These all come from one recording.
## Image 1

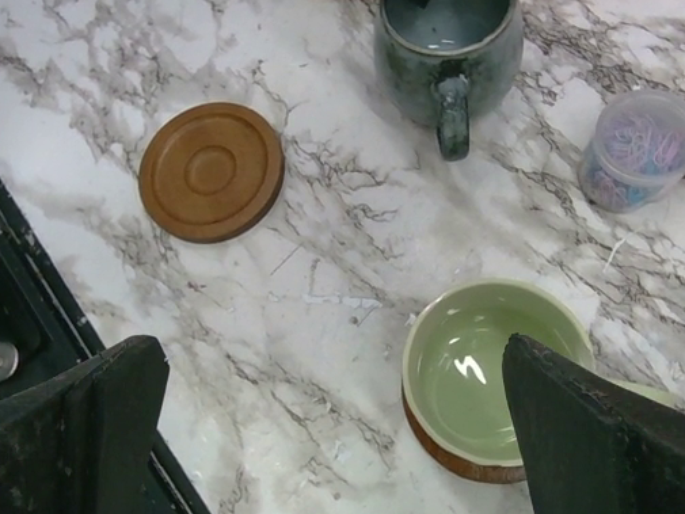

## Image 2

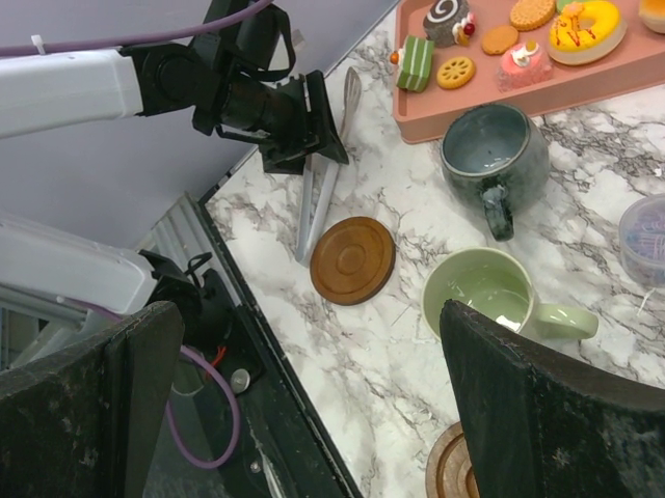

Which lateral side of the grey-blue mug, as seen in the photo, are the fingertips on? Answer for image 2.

Left.

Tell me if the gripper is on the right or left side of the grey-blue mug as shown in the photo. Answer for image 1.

Left.

